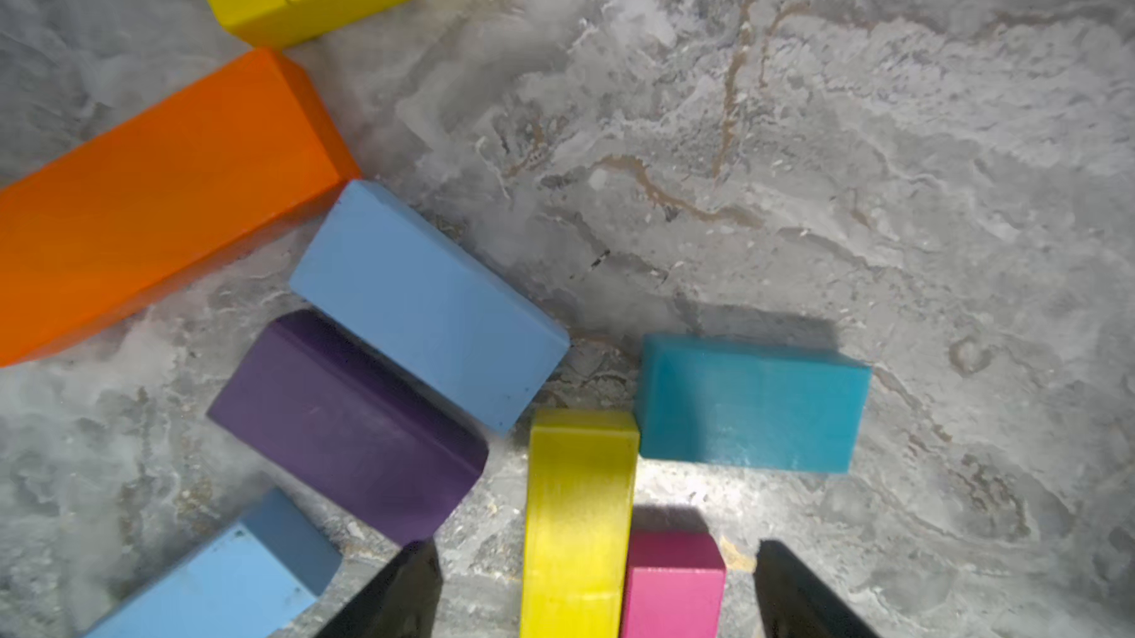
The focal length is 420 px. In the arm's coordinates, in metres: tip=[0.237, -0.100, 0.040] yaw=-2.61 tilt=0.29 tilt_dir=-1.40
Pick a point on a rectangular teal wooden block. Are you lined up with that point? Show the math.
Rectangular teal wooden block: at (737, 404)
Where the gripper would land: (589, 517)
Error right in the picture ≈ 0.039 m
Error up in the picture ≈ 0.028 m
Picture right, in the arm's axes = (cos(yaw), sin(yaw)) = (cos(-2.61), sin(-2.61)) = (-0.862, -0.507)
Picture up, in the arm's axes = (-sin(yaw), cos(yaw)) = (0.507, -0.862)
Move = error right * picture right + error up * picture up = 0.039 * (-0.862, -0.507) + 0.028 * (0.507, -0.862) = (-0.019, -0.044) m
Target = tip + move = (0.237, -0.100) + (-0.019, -0.044) = (0.218, -0.144) m
Distance to move = sqrt((-0.019)^2 + (-0.044)^2) = 0.048 m
Lined up (within 0.02 m)? 0.048 >= 0.02, so no
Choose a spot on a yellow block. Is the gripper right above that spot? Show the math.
Yellow block: at (581, 444)
Where the gripper would land: (589, 517)
Error right in the picture ≈ -0.002 m
Error up in the picture ≈ 0.021 m
Picture right, in the arm's axes = (cos(yaw), sin(yaw)) = (cos(-2.61), sin(-2.61)) = (-0.862, -0.507)
Picture up, in the arm's axes = (-sin(yaw), cos(yaw)) = (0.507, -0.862)
Move = error right * picture right + error up * picture up = -0.002 * (-0.862, -0.507) + 0.021 * (0.507, -0.862) = (0.012, -0.017) m
Target = tip + move = (0.237, -0.100) + (0.012, -0.017) = (0.249, -0.117) m
Distance to move = sqrt(0.012^2 + (-0.017)^2) = 0.021 m
Lined up (within 0.02 m)? 0.021 >= 0.02, so no
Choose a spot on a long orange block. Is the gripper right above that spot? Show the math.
Long orange block: at (233, 160)
Where the gripper would land: (589, 517)
Error right in the picture ≈ -0.075 m
Error up in the picture ≈ 0.084 m
Picture right, in the arm's axes = (cos(yaw), sin(yaw)) = (cos(-2.61), sin(-2.61)) = (-0.862, -0.507)
Picture up, in the arm's axes = (-sin(yaw), cos(yaw)) = (0.507, -0.862)
Move = error right * picture right + error up * picture up = -0.075 * (-0.862, -0.507) + 0.084 * (0.507, -0.862) = (0.107, -0.034) m
Target = tip + move = (0.237, -0.100) + (0.107, -0.034) = (0.344, -0.134) m
Distance to move = sqrt(0.107^2 + (-0.034)^2) = 0.112 m
Lined up (within 0.02 m)? 0.112 >= 0.02, so no
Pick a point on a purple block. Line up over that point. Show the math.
Purple block: at (312, 402)
Where the gripper would land: (589, 517)
Error right in the picture ≈ -0.065 m
Error up in the picture ≈ 0.033 m
Picture right, in the arm's axes = (cos(yaw), sin(yaw)) = (cos(-2.61), sin(-2.61)) = (-0.862, -0.507)
Picture up, in the arm's axes = (-sin(yaw), cos(yaw)) = (0.507, -0.862)
Move = error right * picture right + error up * picture up = -0.065 * (-0.862, -0.507) + 0.033 * (0.507, -0.862) = (0.073, 0.005) m
Target = tip + move = (0.237, -0.100) + (0.073, 0.005) = (0.310, -0.095) m
Distance to move = sqrt(0.073^2 + 0.005^2) = 0.073 m
Already lined up (within 0.02 m)? 0.073 >= 0.02, so no
